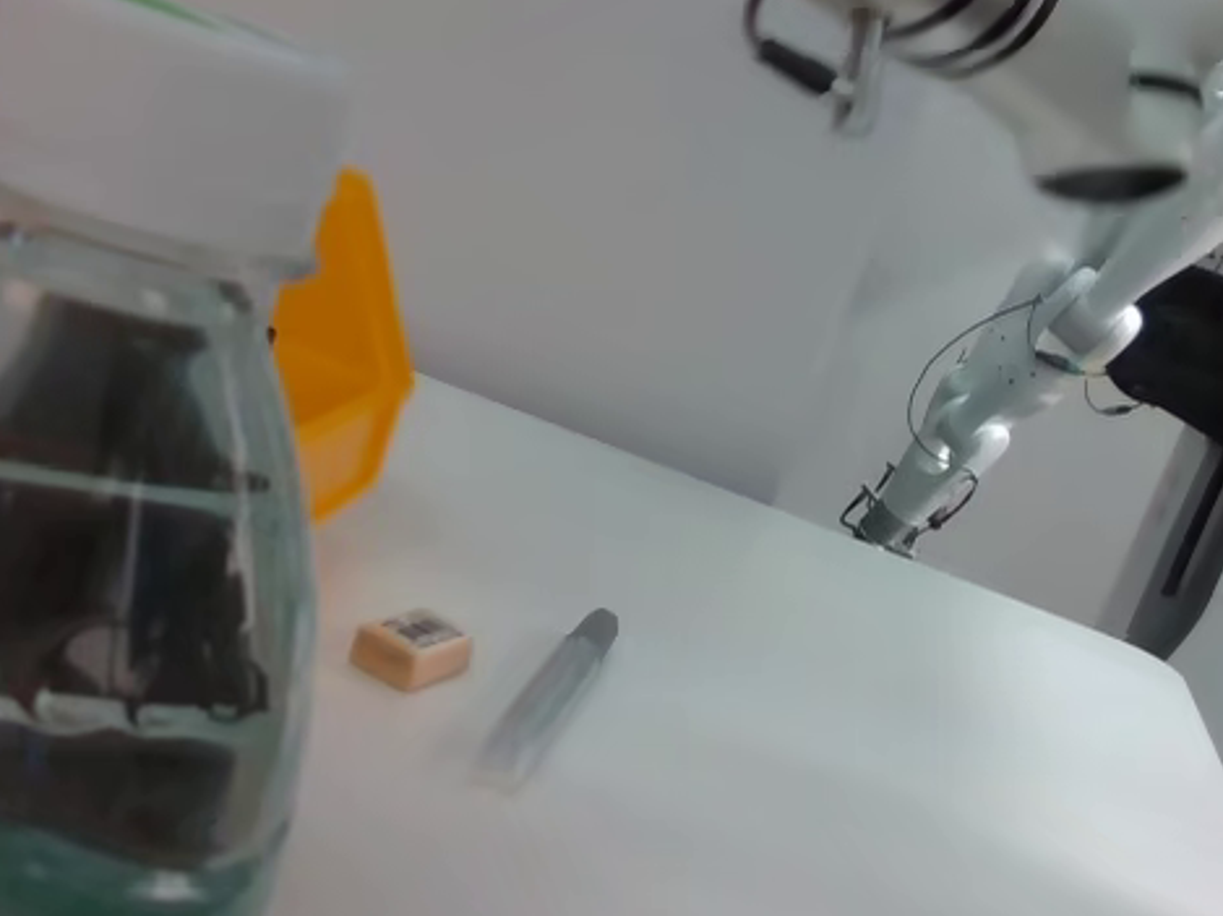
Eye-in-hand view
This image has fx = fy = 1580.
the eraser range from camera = 45 cm
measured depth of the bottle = 13 cm
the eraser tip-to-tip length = 3 cm
